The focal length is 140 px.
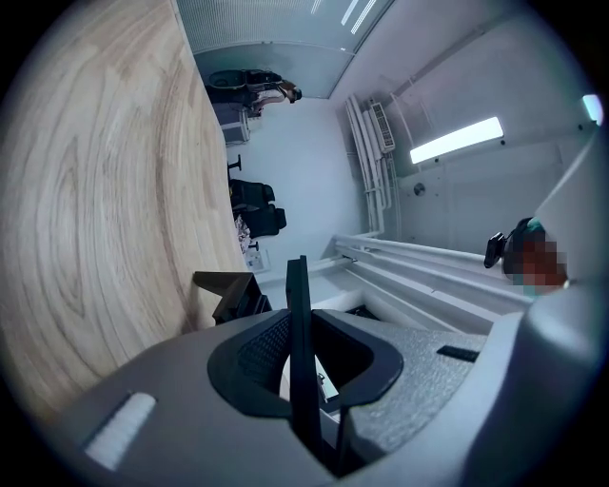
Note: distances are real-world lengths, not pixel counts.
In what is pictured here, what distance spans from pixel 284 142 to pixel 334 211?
1578mm

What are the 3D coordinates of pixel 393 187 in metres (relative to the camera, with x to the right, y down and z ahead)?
(1.638, -0.978, 2.291)

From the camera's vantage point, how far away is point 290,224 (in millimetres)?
2481

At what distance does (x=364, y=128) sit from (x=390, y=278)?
2562mm

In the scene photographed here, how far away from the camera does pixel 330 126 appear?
2.44m

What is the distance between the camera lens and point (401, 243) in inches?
49.74

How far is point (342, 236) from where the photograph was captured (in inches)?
94.29

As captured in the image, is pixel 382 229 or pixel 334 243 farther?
pixel 334 243

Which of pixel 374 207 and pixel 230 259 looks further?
pixel 374 207

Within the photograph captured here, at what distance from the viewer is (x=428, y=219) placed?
1909 millimetres

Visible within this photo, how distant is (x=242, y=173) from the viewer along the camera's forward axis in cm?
216.9

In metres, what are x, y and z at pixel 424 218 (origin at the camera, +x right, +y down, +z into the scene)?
(2.025, -0.385, 1.975)

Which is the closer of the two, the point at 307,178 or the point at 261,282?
the point at 261,282

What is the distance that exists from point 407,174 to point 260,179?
101.21 inches

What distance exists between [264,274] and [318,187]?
177.7 centimetres

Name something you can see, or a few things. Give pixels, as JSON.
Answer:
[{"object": "handset", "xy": [298, 342]}]

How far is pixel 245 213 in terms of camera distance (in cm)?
204.8

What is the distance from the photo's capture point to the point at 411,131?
182.2 cm
